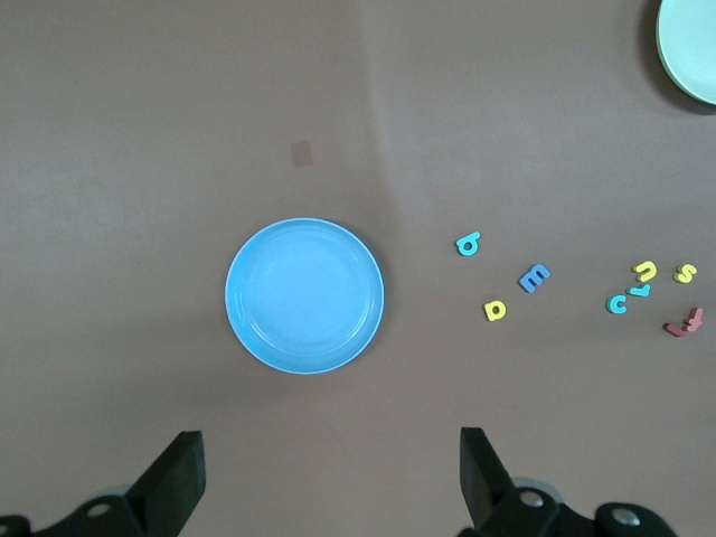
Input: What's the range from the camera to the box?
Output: The camera can't see the box from here.
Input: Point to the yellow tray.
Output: This image doesn't seem to have a yellow tray in it.
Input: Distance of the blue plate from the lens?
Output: About 56.1 cm from the camera.
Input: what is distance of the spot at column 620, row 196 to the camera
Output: Estimated at 55.8 cm.
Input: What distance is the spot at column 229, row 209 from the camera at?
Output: Estimated at 55.0 cm.
